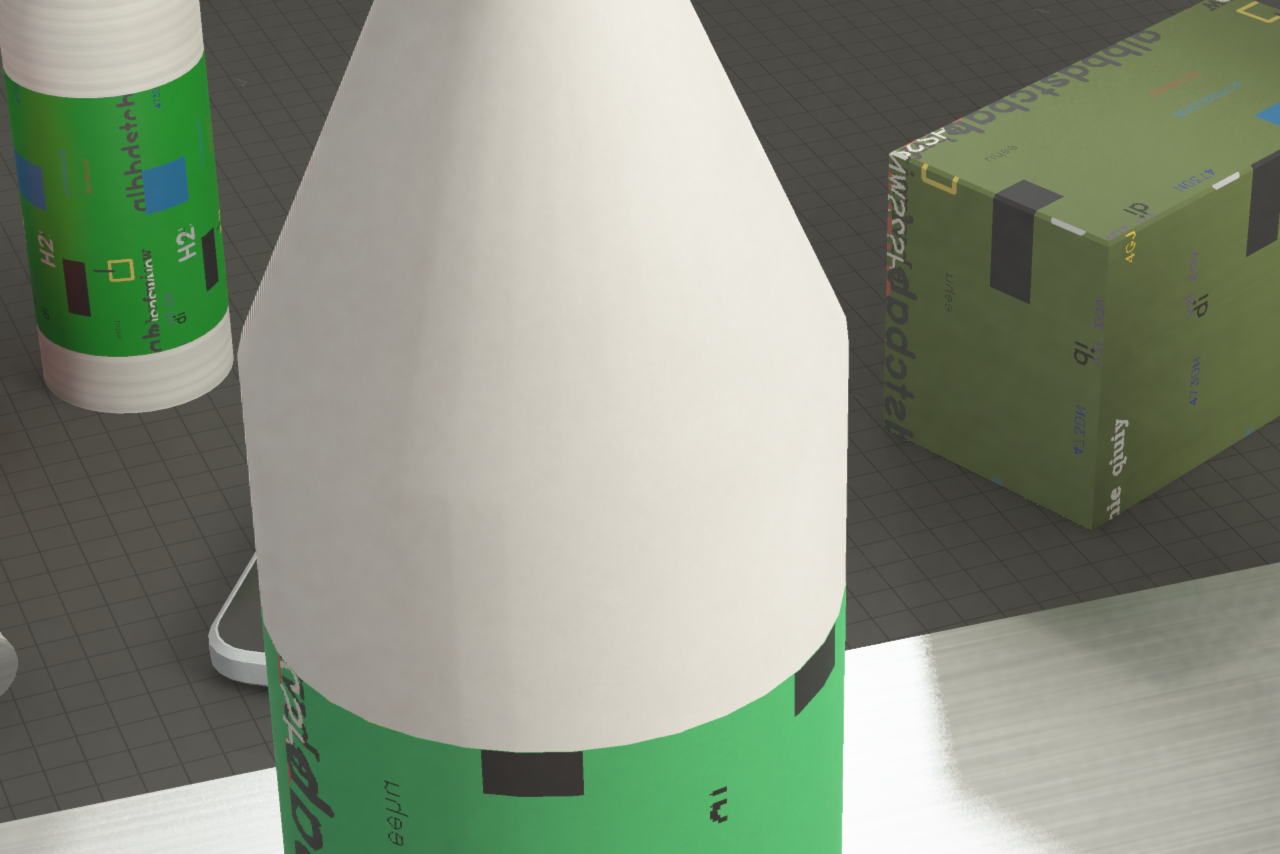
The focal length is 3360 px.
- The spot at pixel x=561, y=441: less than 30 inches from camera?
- Yep.
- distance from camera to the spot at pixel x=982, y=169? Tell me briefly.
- I'd say 28.0 inches.
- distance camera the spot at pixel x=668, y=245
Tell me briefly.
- Its depth is about 15.2 inches.
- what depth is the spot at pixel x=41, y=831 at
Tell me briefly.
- It's 25.0 inches away.
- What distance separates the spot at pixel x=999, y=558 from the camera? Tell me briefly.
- I'd say 28.0 inches.
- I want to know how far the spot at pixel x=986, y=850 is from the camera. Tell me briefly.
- It's 24.6 inches away.
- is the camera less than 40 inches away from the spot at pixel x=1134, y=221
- Yep.
